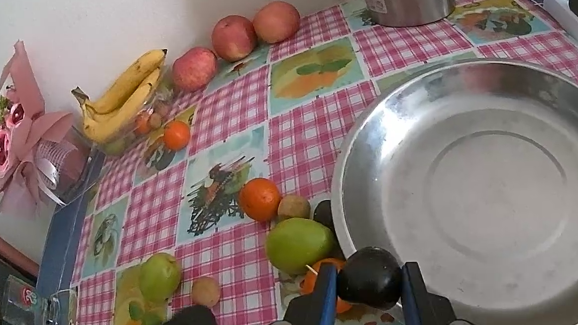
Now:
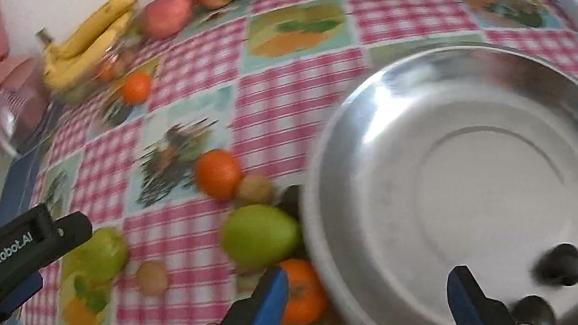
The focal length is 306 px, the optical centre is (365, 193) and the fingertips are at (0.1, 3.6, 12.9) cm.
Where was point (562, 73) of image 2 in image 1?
[548, 72]
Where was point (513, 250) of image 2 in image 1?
[519, 233]
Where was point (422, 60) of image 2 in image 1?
[421, 83]
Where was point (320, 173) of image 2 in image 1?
[342, 188]
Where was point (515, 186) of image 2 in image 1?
[515, 178]
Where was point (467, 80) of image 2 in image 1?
[462, 94]
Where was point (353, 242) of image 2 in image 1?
[378, 242]
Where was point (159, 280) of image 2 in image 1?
[212, 293]
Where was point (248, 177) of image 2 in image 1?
[285, 198]
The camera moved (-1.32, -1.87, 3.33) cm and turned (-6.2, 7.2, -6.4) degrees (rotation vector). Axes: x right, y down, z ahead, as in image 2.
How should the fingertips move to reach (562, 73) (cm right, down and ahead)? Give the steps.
Match in image 1: (548, 72)
Lens distortion: too large to triangulate
Estimated depth ≈ 18.6 cm
Right of the camera ≈ 15.1 cm
Down from the camera ≈ -9.2 cm
From the fingertips = (right, down, depth) - fingertips = (15.1, -9.2, 18.6) - (0.1, 3.6, 12.9) = (15.0, -12.8, 5.7) cm
Would closing now pinch that exact spot? no
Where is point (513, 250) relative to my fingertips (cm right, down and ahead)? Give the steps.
Match in image 1: (519, 233)
Lens distortion: significant, but it mostly cancels in the depth
Without the rotation = (519, 233) rotated by (6.2, -7.2, 6.4) degrees = (469, 212)
Disparity in x = 469 - 513 = -44 px
Pixels from centre = 469 - 365 = 104 px
Depth = (focal length × move right - pixels from centre × move ahead) / disparity = (306 × (-1.32) - 104 × 3.33) / (-44) = (-403.92 - 346.32) / (-44) = -750.24 / (-44) = 17.1 cm
Right of the camera ≈ 9.1 cm
Down from the camera ≈ 3.5 cm
From the fingertips = (right, down, depth) - fingertips = (9.1, 3.5, 17.1) - (0.1, 3.6, 12.9) = (9.0, -0.1, 4.2) cm
Would closing now pinch that exact spot? no
